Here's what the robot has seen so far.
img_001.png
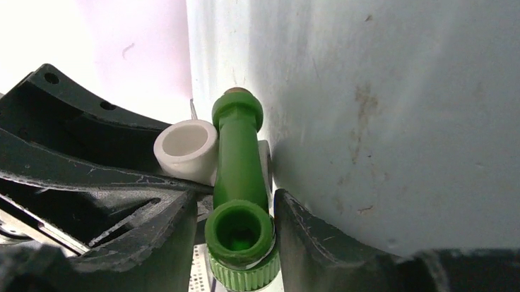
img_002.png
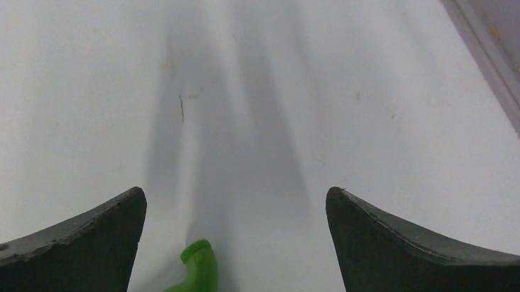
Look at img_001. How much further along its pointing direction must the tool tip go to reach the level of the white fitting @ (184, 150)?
2.4cm

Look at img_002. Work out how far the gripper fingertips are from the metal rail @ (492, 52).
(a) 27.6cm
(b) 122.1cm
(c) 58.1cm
a

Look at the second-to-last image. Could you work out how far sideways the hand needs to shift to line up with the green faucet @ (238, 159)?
Right 0.2cm

